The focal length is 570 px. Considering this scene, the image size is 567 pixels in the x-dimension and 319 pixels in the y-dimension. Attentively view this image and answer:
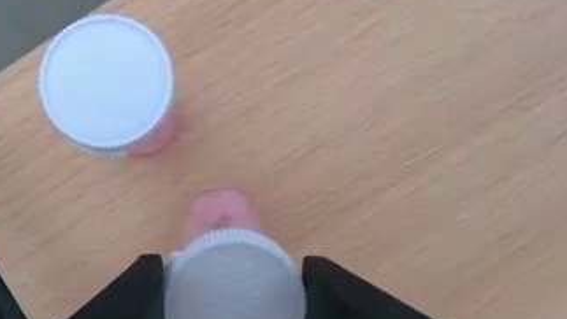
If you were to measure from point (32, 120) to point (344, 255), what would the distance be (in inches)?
3.87

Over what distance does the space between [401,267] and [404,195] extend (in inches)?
0.80

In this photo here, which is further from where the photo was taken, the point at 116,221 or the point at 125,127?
the point at 116,221

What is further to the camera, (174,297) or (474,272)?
(474,272)

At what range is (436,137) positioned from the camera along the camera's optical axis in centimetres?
16.9

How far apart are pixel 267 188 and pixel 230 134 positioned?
0.73 inches

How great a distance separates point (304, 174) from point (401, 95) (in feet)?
0.114

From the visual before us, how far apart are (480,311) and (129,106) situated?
11.7 centimetres

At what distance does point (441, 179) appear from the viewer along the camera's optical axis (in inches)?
6.65

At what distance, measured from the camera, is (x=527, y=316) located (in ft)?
0.560

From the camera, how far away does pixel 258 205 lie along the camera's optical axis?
0.531 ft

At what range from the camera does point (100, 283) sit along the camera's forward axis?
157 millimetres

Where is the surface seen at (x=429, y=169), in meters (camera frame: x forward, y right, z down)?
(0.168, 0.040, 0.003)

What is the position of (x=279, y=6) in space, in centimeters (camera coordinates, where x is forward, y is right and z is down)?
(16.4, -0.2, -4.3)

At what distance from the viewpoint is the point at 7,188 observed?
0.155 meters

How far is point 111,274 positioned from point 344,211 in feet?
0.226

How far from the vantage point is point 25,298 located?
155mm

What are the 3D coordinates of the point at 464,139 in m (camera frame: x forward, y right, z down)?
(0.170, 0.049, -0.005)

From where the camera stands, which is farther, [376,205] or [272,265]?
[376,205]

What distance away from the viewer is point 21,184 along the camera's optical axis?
156mm

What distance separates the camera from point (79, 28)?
0.335 feet
